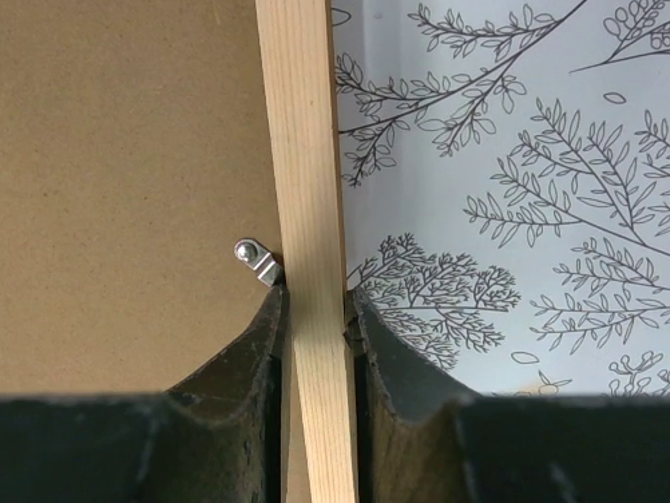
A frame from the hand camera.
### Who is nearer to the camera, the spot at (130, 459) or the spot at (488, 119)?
spot at (130, 459)

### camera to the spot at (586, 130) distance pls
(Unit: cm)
13.7

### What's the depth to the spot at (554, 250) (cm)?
15.4

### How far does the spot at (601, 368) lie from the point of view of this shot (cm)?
17.2

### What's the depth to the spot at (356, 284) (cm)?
16.2

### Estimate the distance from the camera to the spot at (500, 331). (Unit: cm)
16.7

